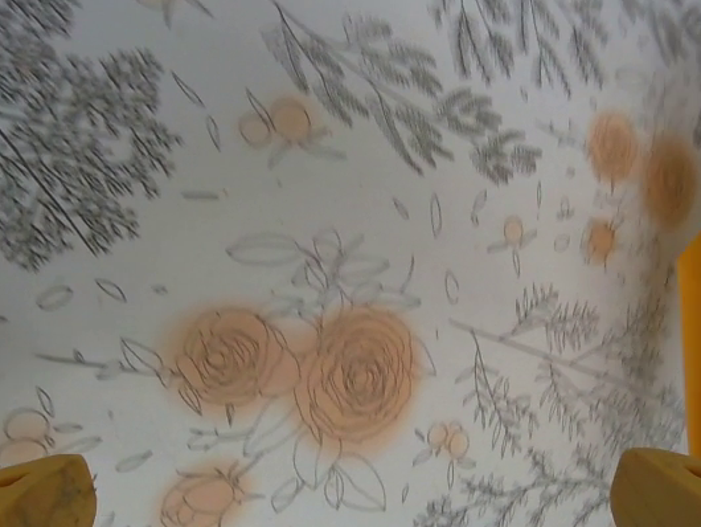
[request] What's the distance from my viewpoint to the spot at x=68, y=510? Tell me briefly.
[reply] In this image, the depth of the spot at x=68, y=510 is roughly 8.5 cm.
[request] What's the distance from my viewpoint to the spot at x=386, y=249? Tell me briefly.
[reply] In this image, the depth of the spot at x=386, y=249 is roughly 16.3 cm.
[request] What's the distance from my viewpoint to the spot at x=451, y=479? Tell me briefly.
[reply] In this image, the depth of the spot at x=451, y=479 is roughly 17.8 cm.
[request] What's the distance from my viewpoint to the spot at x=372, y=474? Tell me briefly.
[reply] In this image, the depth of the spot at x=372, y=474 is roughly 16.2 cm.
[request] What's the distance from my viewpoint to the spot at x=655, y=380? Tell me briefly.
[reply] In this image, the depth of the spot at x=655, y=380 is roughly 23.4 cm.
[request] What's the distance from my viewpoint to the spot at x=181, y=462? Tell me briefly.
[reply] In this image, the depth of the spot at x=181, y=462 is roughly 13.4 cm.
